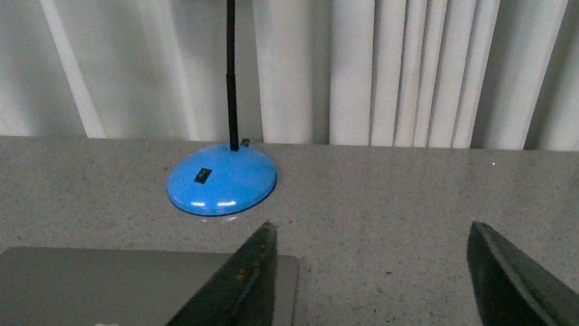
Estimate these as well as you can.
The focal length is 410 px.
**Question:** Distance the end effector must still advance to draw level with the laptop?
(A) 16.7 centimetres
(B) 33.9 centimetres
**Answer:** A

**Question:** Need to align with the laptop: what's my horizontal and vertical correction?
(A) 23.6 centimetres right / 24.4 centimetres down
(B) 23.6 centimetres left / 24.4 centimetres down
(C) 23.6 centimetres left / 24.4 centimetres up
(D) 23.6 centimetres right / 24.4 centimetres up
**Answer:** B

